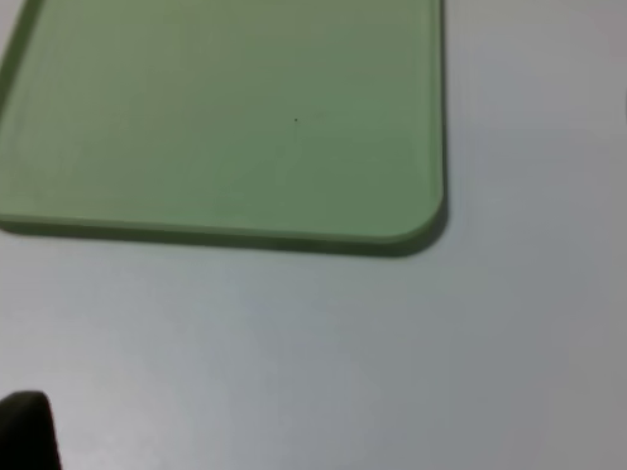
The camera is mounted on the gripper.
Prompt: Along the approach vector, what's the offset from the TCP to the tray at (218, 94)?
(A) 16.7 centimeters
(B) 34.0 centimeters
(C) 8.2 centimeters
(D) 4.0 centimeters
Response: (B) 34.0 centimeters

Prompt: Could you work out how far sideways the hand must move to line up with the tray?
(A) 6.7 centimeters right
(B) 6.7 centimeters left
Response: (B) 6.7 centimeters left

